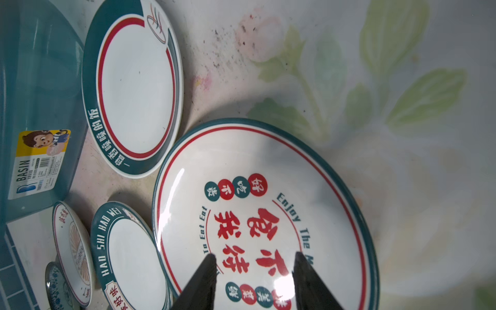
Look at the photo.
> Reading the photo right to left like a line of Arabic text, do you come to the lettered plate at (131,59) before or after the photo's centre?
after
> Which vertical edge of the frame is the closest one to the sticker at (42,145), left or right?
left
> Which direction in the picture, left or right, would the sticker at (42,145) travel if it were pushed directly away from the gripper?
left
